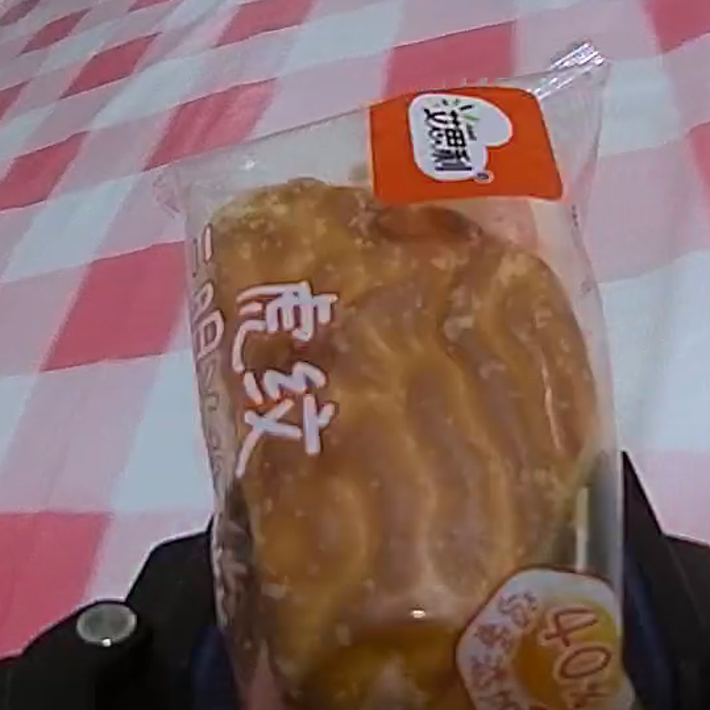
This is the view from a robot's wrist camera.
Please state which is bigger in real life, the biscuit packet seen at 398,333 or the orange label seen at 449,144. the biscuit packet
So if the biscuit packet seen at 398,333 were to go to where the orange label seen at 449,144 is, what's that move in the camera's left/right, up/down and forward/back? right: 0.6 cm; up: 2.4 cm; forward: 1.5 cm
